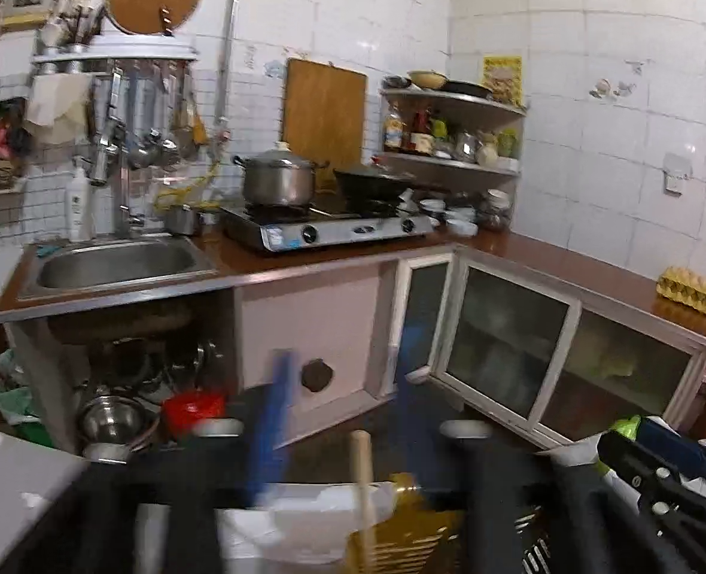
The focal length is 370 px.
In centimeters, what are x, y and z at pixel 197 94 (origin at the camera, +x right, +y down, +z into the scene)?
(-56.7, -70.0, 113.8)

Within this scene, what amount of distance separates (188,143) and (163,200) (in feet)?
0.73

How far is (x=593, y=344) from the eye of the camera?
1089 millimetres

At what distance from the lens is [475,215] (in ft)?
5.97

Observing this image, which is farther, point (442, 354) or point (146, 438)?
point (442, 354)

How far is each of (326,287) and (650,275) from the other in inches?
56.89

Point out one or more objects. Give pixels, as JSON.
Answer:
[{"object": "wooden stick", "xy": [362, 486]}]

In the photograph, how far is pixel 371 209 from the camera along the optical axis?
4.454 ft

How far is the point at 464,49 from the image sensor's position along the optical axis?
5.827ft

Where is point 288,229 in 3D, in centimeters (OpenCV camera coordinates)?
(-18.1, -16.0, 101.5)

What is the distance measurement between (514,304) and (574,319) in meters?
0.26

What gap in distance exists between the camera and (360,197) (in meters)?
1.36

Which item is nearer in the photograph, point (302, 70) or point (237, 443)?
point (237, 443)

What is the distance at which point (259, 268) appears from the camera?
0.94m

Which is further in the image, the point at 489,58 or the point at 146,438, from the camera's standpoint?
the point at 489,58

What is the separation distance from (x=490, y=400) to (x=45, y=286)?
63.87 inches

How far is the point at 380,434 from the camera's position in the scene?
1.38 meters

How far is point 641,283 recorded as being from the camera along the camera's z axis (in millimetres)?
1190
